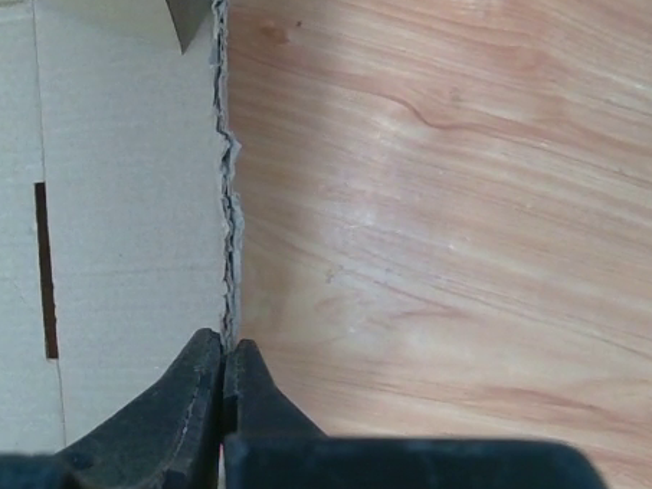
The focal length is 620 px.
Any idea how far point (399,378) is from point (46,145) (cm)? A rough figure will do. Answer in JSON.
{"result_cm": 15}

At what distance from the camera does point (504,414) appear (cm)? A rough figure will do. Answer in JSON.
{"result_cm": 24}

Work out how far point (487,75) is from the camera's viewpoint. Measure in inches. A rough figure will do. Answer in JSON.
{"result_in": 8}

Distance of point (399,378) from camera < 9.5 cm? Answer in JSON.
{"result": false}

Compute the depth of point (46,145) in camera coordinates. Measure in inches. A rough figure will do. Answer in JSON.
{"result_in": 8}

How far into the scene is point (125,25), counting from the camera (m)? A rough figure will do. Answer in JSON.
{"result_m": 0.19}

